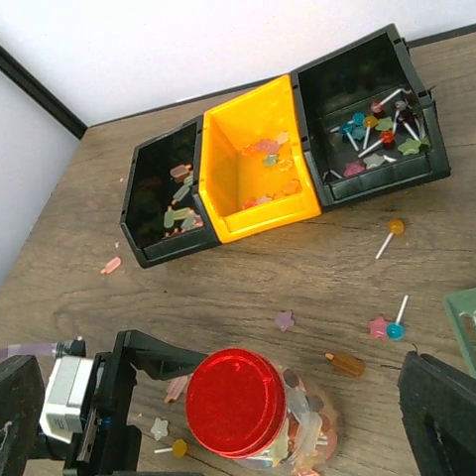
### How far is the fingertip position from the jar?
~15.1 centimetres

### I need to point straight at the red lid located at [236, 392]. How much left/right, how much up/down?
right: 1.1 centimetres, down: 11.6 centimetres

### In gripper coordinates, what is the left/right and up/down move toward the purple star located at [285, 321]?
right: 6.8 centimetres, down: 17.1 centimetres

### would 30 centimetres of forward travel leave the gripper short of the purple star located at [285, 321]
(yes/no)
no

